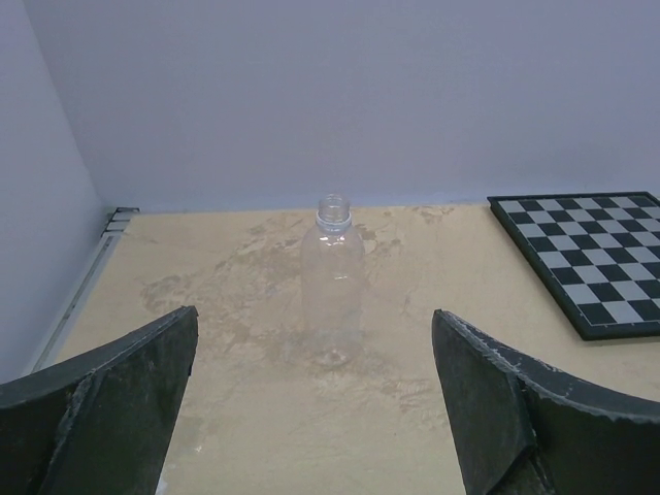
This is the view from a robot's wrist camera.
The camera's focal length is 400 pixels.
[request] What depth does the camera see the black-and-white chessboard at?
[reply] 60.1 centimetres
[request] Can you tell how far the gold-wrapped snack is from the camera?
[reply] I don't see a gold-wrapped snack.
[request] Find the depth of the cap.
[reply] I can't see the cap here.
